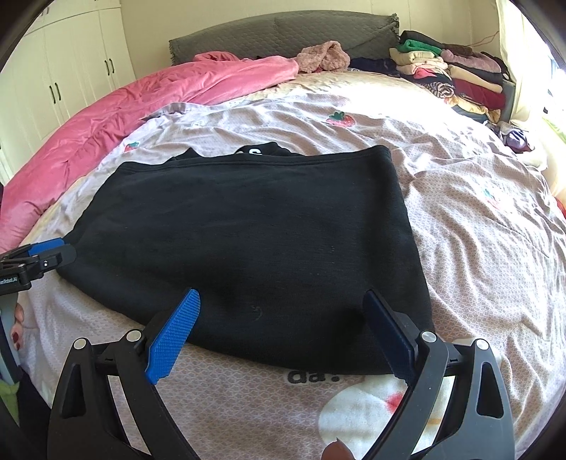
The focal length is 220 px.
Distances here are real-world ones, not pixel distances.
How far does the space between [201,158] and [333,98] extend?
38.3 cm

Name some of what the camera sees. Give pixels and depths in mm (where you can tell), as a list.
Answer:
- pink blanket (141, 105): 596 mm
- grey headboard (283, 32)

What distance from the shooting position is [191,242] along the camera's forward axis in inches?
6.19

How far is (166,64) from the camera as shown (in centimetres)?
163.0

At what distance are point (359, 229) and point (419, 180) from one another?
0.123 metres

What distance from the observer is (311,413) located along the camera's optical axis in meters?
0.091

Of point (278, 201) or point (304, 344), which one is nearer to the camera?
point (304, 344)

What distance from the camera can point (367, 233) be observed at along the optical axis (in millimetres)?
149

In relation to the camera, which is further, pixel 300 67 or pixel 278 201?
pixel 300 67

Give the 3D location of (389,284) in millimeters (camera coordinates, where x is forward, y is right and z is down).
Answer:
(122, 68, 33)

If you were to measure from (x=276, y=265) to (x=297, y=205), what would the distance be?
5.8 centimetres

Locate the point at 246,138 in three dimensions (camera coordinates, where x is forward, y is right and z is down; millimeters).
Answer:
(339, -59, -158)

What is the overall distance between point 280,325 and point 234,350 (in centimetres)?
3.2

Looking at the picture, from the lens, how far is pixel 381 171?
190 mm

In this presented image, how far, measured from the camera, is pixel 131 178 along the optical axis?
0.875 ft

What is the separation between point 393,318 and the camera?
0.255 feet

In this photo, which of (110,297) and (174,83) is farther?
(174,83)

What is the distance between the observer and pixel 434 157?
0.261 metres
